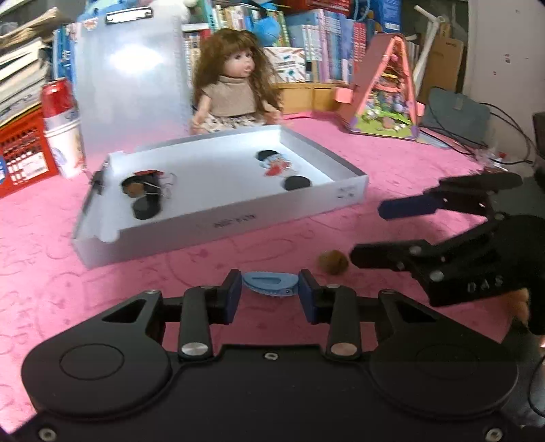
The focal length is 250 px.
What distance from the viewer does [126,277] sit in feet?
0.597

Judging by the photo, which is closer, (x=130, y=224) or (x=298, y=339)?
(x=298, y=339)

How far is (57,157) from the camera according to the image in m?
0.328

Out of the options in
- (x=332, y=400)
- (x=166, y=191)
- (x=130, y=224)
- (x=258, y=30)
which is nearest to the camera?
(x=332, y=400)

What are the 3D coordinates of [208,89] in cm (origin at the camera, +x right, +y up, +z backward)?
(-12.4, 24.5, -44.7)

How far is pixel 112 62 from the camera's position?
34.8 centimetres

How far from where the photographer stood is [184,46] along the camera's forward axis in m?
0.401

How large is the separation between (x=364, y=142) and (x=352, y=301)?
459 mm

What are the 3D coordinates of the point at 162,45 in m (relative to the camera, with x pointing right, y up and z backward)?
(-0.212, 0.330, -0.382)

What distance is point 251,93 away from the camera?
47.4cm

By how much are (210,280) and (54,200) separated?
313 mm

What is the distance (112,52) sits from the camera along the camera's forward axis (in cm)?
34.0

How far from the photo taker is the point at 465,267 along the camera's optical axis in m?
0.102

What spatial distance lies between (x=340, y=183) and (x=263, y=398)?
23.1cm

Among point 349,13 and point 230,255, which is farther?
point 349,13

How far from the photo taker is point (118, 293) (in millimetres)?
168

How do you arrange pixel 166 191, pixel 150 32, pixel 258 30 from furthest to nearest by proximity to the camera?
pixel 258 30
pixel 150 32
pixel 166 191

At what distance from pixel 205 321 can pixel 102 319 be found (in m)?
0.036

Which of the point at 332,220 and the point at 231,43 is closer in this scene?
the point at 332,220

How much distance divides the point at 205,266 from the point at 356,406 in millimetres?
174

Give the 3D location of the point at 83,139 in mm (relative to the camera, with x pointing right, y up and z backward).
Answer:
(-344, 136, -357)

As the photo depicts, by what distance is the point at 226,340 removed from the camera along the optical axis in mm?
146

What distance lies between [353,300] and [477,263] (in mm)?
78
